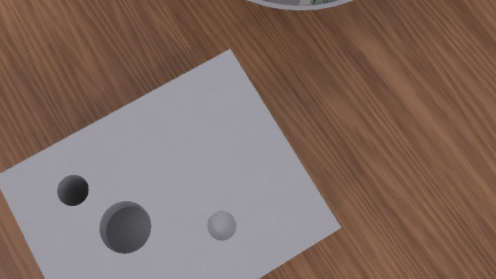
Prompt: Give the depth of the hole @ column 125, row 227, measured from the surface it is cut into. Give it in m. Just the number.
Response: 0.023

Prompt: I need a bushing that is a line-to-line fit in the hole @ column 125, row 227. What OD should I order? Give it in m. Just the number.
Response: 0.023

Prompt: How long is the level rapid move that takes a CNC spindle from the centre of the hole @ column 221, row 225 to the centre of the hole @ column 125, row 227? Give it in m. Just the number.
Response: 0.043

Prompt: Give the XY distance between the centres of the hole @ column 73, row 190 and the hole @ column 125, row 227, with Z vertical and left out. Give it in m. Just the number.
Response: 0.029

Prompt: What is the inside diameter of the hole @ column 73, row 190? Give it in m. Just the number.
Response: 0.014

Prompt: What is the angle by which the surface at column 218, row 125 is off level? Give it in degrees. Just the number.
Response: 0

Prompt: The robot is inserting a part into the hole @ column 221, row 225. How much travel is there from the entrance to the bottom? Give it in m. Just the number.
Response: 0.003

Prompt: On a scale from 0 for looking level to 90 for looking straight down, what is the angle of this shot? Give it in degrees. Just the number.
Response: 77

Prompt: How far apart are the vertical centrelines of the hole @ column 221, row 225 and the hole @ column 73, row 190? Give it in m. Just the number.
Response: 0.069

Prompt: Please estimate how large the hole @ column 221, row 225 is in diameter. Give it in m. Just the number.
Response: 0.013

